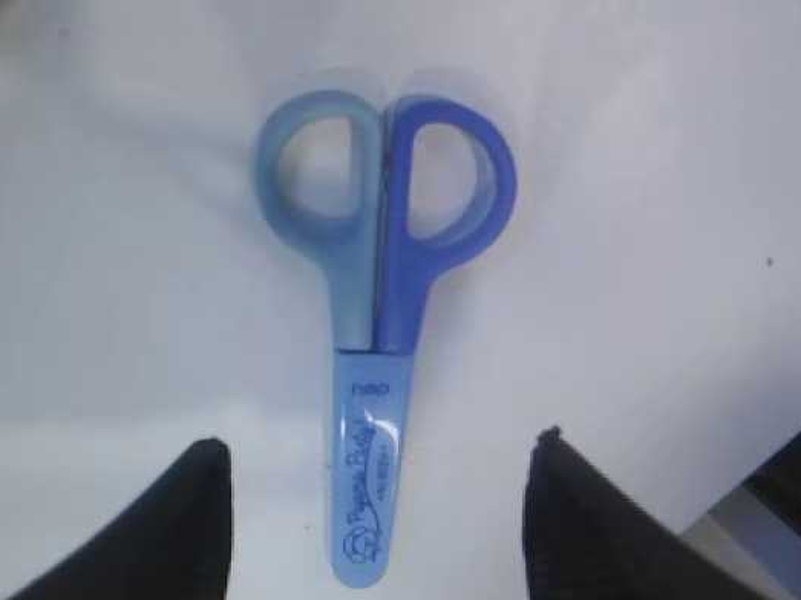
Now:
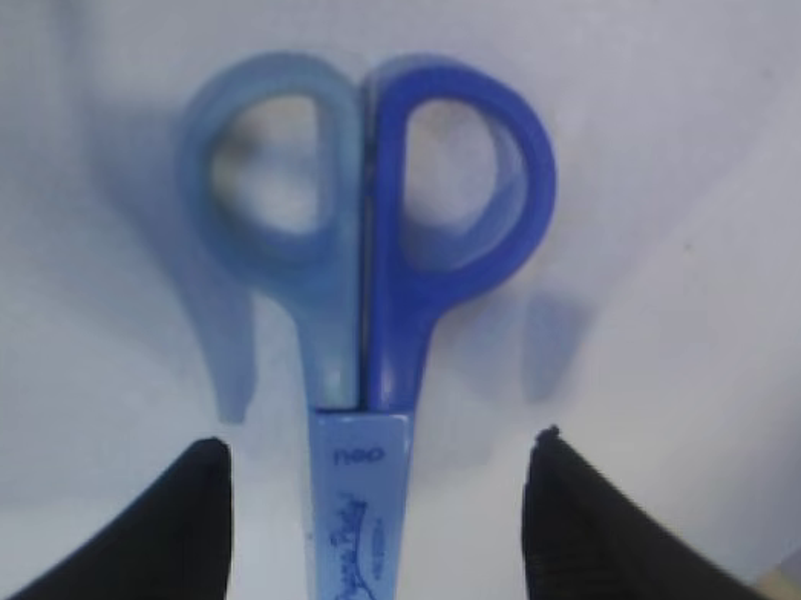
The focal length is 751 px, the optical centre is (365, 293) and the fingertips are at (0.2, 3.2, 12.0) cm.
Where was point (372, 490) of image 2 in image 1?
[380, 419]
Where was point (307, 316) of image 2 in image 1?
[335, 276]
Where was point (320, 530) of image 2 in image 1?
[337, 455]
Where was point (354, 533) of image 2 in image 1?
[364, 457]
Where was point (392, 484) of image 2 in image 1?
[396, 415]
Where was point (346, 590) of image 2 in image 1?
[356, 507]
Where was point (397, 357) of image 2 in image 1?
[403, 310]
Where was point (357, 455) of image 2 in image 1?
[369, 388]
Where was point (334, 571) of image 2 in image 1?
[347, 490]
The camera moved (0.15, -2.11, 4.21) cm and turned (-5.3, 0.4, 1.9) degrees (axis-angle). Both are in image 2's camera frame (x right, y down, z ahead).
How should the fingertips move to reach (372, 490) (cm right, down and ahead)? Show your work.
Match in image 1: (380, 419)
Lens distortion: small
Corrected for the turn = (380, 419) rotated by (5.3, -0.4, -1.9) degrees = (378, 348)
Disparity in y = 348 - 490 = -142 px
Pixels from centre = 348 - 293 = 55 px
Depth = (focal length * move down - pixels from centre * move ahead) / disparity = (751 * (-2.11) - 55 * 4.21) / (-142) = (-1584.61 - 231.55) / (-142) = -1816.16 / (-142) = 12.8 cm
Right of the camera = (x - centre x) * depth / focal length = (372 - 365) * 12.8 / 751 = 0.1 cm
Down from the camera = (y - centre y) * depth / focal length = (490 - 293) * 12.8 / 751 = 3.4 cm
From the fingertips = (right, down, depth) - fingertips = (0.1, 3.4, 12.8) - (0.2, 3.2, 12.0) = (-0.1, 0.2, 0.8) cm
Between the fingers? maybe
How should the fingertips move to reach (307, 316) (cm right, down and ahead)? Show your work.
Match in image 1: (335, 276)
Lens distortion: small
Corrected for the turn = (335, 276) rotated by (5.3, -0.4, -1.9) degrees = (328, 207)
Disparity in y = 207 - 316 = -109 px
Pixels from centre = 207 - 293 = -86 px
Depth = (focal length * move down - pixels from centre * move ahead) / disparity = (751 * (-2.11) - (-86) * 4.21) / (-109) = (-1584.61 - (-362.06)) / (-109) = -1222.55 / (-109) = 11.2 cm
Right of the camera = (x - centre x) * depth / focal length = (307 - 365) * 11.2 / 751 = -0.9 cm
Down from the camera = (y - centre y) * depth / focal length = (316 - 293) * 11.2 / 751 = 0.3 cm
From the fingertips = (right, down, depth) - fingertips = (-0.9, 0.3, 11.2) - (0.2, 3.2, 12.0) = (-1.1, -2.9, -0.8) cm
Between the fingers? no
